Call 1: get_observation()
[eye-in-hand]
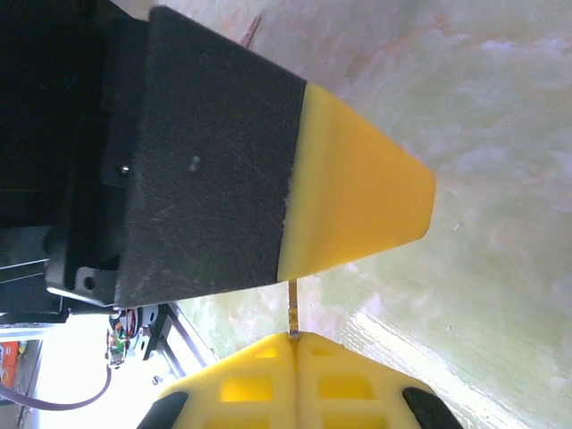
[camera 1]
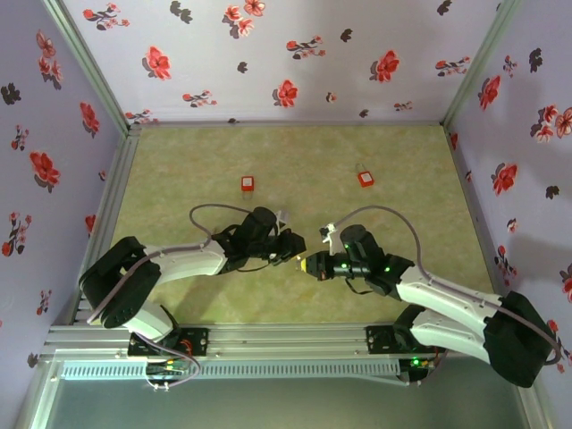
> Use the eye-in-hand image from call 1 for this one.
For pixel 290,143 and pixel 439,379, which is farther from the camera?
I'd go with pixel 439,379.
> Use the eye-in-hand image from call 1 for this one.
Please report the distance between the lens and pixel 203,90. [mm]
Around 62 millimeters.
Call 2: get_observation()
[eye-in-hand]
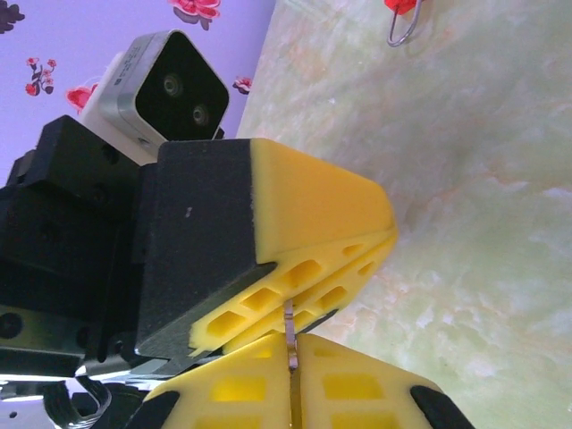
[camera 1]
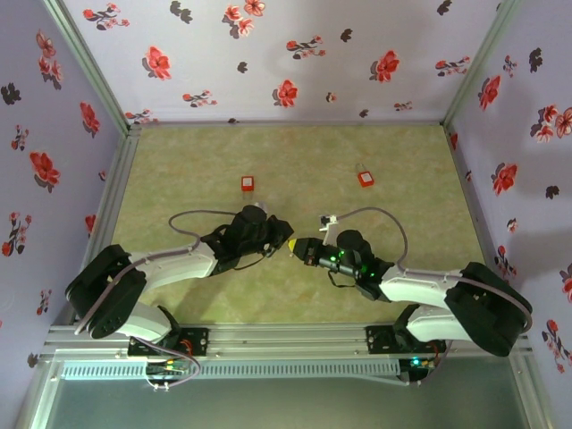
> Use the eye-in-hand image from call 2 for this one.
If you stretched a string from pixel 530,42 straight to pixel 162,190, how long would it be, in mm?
The distance is about 211 millimeters.
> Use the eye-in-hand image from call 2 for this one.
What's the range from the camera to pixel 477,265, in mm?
It's about 181 millimeters away.
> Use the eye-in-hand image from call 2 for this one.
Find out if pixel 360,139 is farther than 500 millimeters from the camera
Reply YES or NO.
NO.
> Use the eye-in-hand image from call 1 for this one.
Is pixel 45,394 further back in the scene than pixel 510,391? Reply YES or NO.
YES.
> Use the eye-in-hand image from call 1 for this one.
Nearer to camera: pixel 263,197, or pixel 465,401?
It's pixel 263,197.
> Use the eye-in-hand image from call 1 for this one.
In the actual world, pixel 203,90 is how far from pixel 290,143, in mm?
About 18 millimeters apart.
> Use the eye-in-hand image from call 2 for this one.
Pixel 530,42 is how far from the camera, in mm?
Pixel 530,42 sits about 189 millimeters away.
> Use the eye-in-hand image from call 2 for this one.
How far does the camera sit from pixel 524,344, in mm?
153 millimeters.
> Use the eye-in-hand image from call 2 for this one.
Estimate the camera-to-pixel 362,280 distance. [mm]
It's about 107 millimeters away.
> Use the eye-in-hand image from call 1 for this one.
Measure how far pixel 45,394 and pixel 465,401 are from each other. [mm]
They're about 781 millimeters apart.
